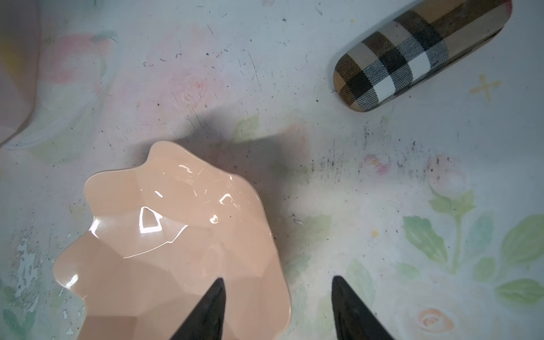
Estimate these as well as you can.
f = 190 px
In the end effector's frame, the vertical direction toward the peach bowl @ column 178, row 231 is down.
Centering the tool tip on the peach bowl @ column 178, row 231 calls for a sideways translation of 12.4 centimeters to the left.
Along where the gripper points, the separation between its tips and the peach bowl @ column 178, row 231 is 12.6 centimeters.
